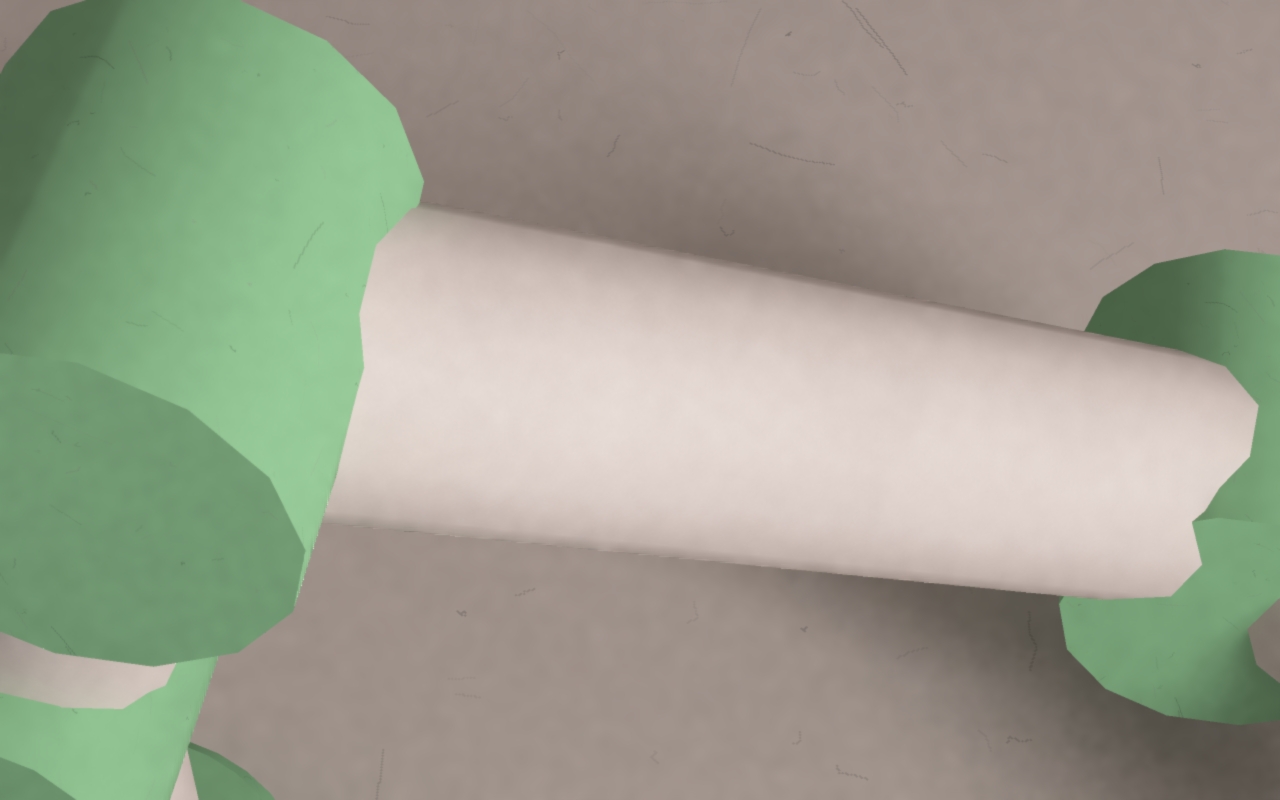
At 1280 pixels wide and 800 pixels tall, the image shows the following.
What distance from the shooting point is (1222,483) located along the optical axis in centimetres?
68.2

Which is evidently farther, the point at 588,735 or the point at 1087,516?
the point at 588,735

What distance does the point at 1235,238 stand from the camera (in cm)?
93.0

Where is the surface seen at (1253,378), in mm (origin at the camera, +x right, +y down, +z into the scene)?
(169, -6, 707)

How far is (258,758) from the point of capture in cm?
78.0

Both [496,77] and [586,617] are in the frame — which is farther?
[496,77]

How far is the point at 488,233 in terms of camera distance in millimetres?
547

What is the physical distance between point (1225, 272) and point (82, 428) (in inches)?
15.09

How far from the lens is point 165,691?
59.7 cm

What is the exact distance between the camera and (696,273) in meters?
0.584

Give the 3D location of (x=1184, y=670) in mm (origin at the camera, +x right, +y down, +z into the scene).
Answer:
(154, 76, 726)

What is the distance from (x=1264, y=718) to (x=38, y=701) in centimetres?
35.6

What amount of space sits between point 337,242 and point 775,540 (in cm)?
15.0

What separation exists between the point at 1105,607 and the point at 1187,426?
0.208 ft

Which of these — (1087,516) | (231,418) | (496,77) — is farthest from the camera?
(496,77)

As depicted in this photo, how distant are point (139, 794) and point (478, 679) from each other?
22.5 cm

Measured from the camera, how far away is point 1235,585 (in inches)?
27.33

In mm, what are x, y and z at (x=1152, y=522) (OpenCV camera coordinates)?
(133, 32, 669)

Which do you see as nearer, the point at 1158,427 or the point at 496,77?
the point at 1158,427

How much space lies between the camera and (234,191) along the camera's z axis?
1.598 ft

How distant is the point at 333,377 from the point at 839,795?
1.070 feet

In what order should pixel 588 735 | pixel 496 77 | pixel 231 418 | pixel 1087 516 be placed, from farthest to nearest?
pixel 496 77, pixel 588 735, pixel 1087 516, pixel 231 418

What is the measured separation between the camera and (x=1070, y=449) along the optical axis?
2.111 ft
